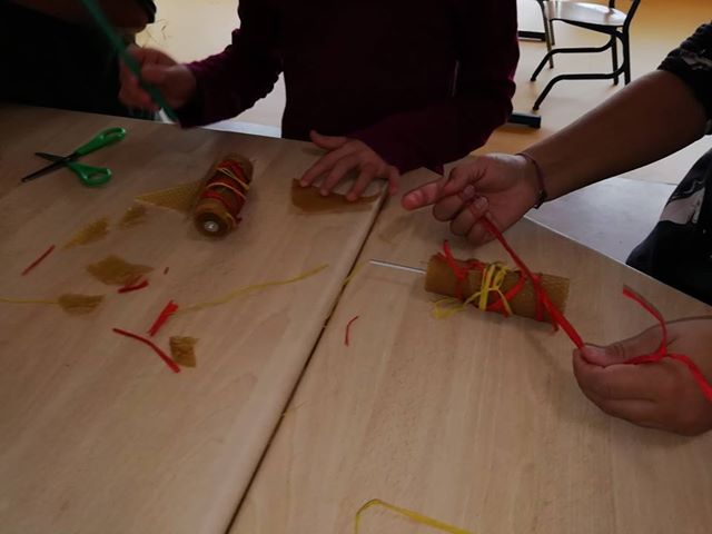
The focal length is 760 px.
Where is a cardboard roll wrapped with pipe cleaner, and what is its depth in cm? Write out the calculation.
Position in the image: (491, 287)
Endpoints: (426, 277), (565, 300)
Size in pixels = √((565 - 426)² + (300 - 277)²) = 141 px
Real size ≈ 12.4 cm
Distance from the camera = focal length × real size / size in pixels = 760 × 12.4 / 141 = 66.8 cm
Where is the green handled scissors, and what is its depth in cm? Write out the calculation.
Position in the image: (81, 168)
Endpoints: (21, 180), (125, 136)
Size in pixels = √((125 - 21)² + (180 - 136)²) = 113 px
Real size ≈ 12.3 cm
Distance from the camera = focal length × real size / size in pixels = 760 × 12.3 / 113 = 82.7 cm
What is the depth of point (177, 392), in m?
0.609
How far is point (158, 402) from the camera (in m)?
0.602
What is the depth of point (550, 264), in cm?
72.3
